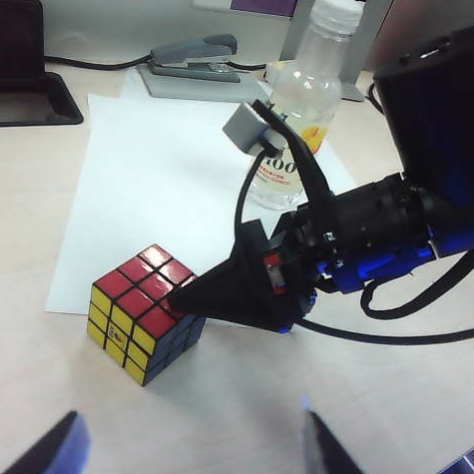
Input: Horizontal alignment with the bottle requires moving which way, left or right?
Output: Right
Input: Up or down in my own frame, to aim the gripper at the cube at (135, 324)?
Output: Down
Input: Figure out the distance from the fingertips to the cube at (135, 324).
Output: 189 millimeters
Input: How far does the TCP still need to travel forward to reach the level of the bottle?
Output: 351 millimeters
